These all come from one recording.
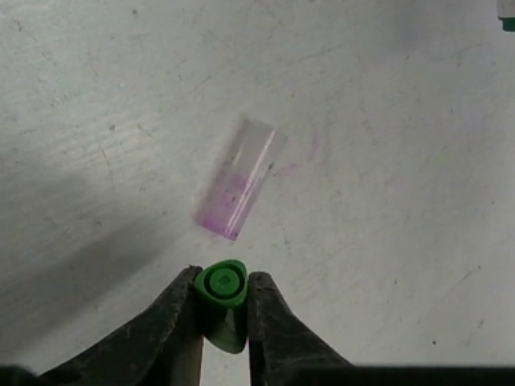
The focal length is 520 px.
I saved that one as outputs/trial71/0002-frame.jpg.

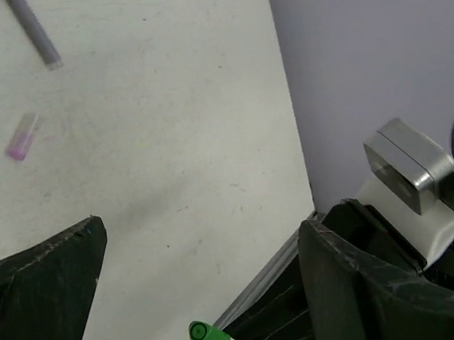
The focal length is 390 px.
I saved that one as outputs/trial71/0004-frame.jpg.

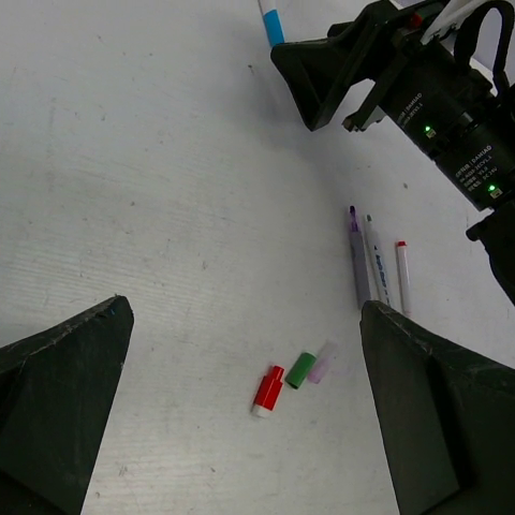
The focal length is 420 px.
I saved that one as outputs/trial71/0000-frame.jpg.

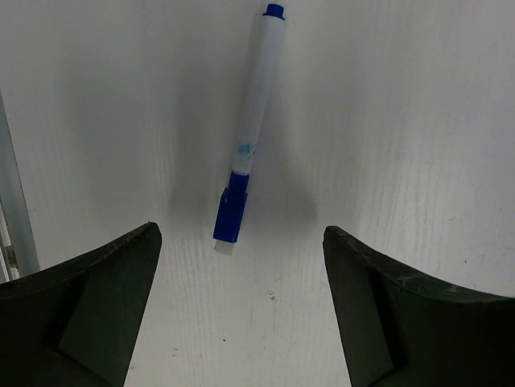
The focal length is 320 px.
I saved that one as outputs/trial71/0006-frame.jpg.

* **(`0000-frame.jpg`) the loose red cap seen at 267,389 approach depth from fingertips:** 2 inches
